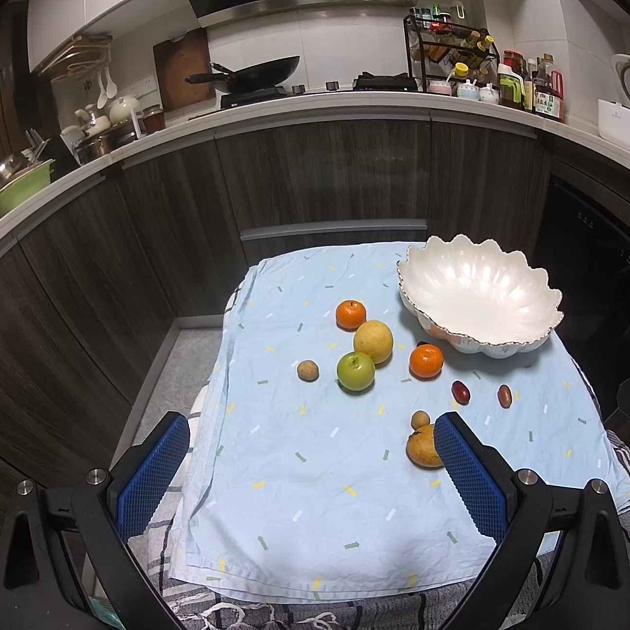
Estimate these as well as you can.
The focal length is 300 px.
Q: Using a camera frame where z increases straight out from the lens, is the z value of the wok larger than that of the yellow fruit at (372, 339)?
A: yes
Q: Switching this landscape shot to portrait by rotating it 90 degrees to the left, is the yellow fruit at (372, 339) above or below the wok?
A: above
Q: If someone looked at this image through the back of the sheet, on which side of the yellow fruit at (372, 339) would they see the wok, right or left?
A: right
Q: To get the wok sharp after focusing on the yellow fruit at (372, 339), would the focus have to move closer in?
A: no
